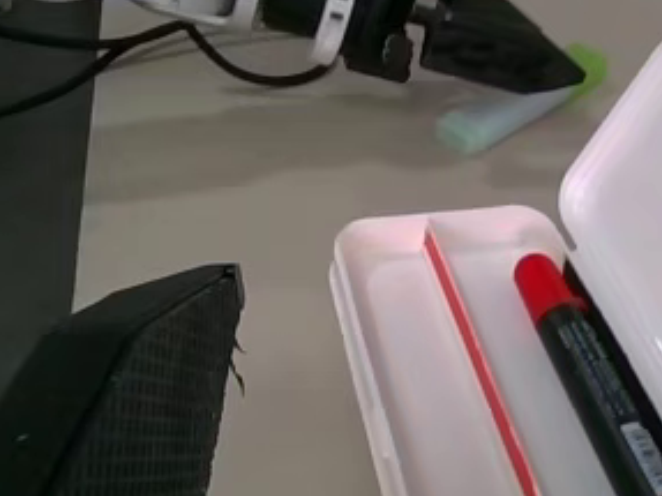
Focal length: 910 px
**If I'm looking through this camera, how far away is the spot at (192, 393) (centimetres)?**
8.9 cm.

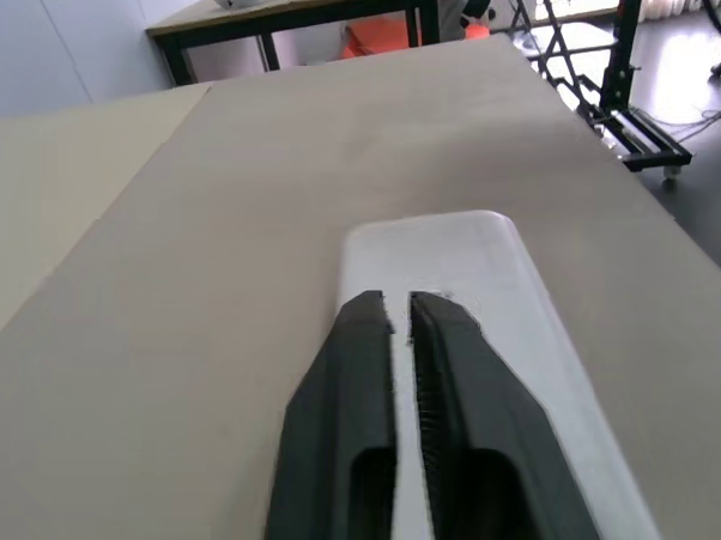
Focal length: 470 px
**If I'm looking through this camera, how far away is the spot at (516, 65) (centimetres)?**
52.4 cm.

